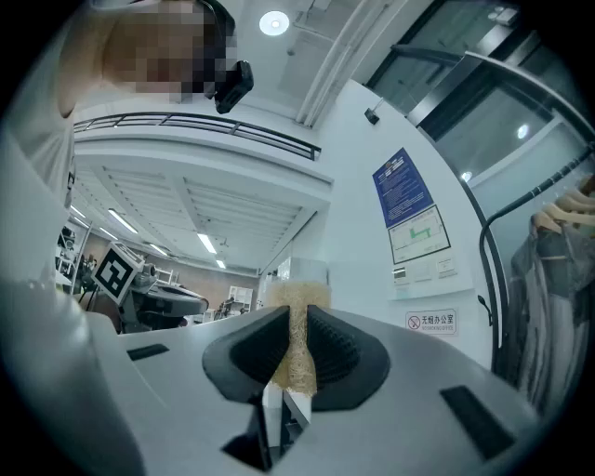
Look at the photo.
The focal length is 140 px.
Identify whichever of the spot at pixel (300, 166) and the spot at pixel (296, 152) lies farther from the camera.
The spot at pixel (296, 152), it's more distant.
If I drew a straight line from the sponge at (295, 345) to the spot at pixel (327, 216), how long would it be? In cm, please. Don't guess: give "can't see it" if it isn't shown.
Just about 153 centimetres.
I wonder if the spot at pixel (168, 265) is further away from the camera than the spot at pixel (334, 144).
Yes.
